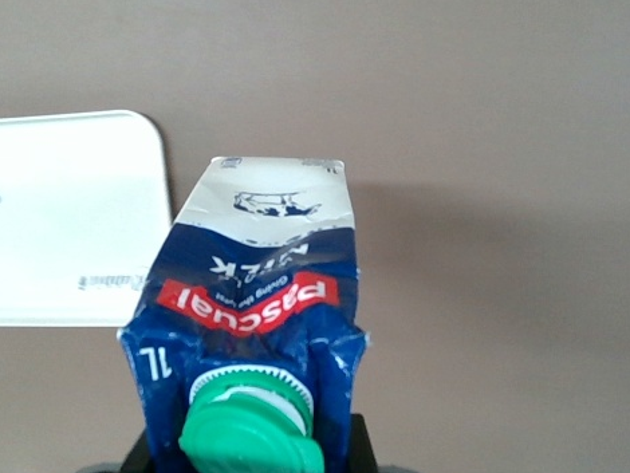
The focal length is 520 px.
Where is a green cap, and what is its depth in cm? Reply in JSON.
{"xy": [248, 442], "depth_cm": 11.7}
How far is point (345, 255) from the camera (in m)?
0.154
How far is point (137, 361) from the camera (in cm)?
12.0
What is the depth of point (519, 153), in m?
0.456
